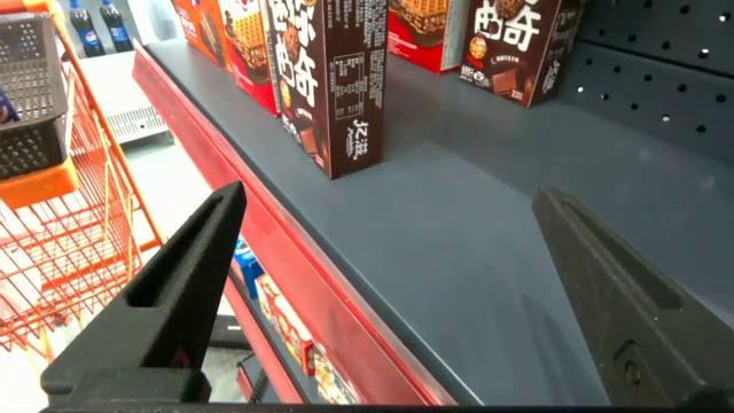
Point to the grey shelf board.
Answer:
(460, 264)

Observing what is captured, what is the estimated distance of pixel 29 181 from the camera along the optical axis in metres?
0.512

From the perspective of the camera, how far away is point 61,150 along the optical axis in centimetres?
51.1

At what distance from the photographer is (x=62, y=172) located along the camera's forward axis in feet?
1.737

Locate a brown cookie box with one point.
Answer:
[327,79]

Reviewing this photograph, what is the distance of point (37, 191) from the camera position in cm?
52.5
